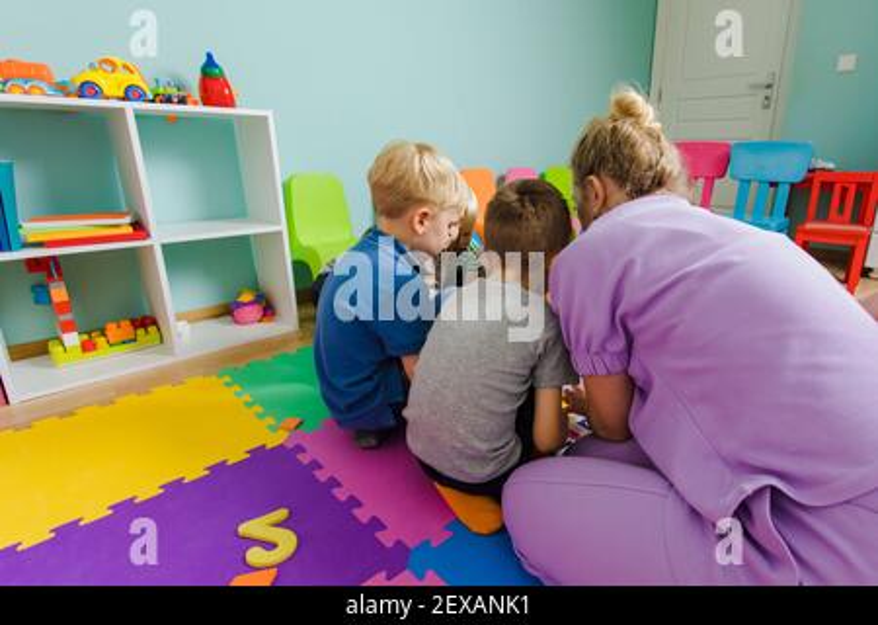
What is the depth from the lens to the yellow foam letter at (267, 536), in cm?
93.5
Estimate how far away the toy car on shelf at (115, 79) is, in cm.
157.1
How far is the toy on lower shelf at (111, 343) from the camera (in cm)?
179.5
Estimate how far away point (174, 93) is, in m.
1.691
